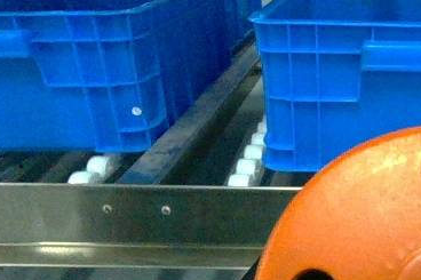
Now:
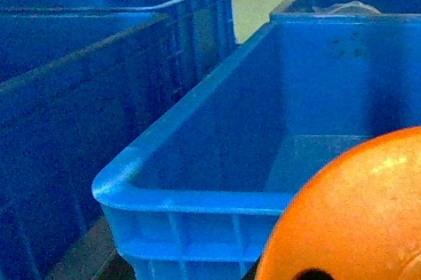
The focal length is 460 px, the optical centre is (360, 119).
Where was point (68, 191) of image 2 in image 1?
[184, 74]
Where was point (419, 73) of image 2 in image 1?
[408, 17]
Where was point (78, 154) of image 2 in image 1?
[188, 54]
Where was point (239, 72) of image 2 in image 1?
out of view
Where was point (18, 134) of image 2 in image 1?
[168, 28]
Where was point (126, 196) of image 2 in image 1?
[266, 20]
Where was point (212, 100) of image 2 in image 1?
[283, 6]
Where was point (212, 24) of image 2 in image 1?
out of view
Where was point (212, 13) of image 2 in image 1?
out of view
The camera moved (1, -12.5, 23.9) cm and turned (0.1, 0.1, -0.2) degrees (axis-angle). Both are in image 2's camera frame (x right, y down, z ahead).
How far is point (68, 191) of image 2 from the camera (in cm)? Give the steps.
Same point in image 1: (184, 74)
Lens distortion: small
Without the rotation = (184, 74) rotated by (-0.1, -0.1, 0.2) degrees = (183, 74)
Parallax in y = 74 − 191 = -117 px
Pixels from centre = 74 − 119 = -45 px
Depth = (focal length × move down − pixels from centre × move ahead) ÷ parallax = (460 × (-12.5) − (-45) × 23.9) ÷ (-117) = (-5750 − (-1075.5)) ÷ (-117) = -4674.5 ÷ (-117) = 40.0 cm
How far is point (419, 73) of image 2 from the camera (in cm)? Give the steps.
Same point in image 1: (408, 17)
Lens distortion: small
Without the rotation = (408, 17) rotated by (-0.1, -0.1, 0.2) degrees = (408, 18)
Parallax in y = 18 − 73 = -55 px
Pixels from centre = 18 − 119 = -101 px
Depth = (focal length × move down − pixels from centre × move ahead) ÷ parallax = (460 × (-12.5) − (-101) × 23.9) ÷ (-55) = (-5750 − (-2413.9)) ÷ (-55) = -3336.1 ÷ (-55) = 60.7 cm
